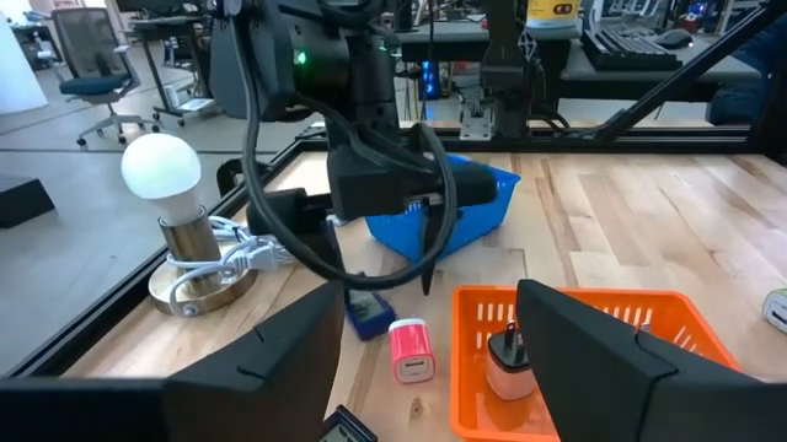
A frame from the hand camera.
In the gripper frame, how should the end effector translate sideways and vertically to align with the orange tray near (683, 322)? 168 mm right, 85 mm down.
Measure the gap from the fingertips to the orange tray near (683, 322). 220 mm.
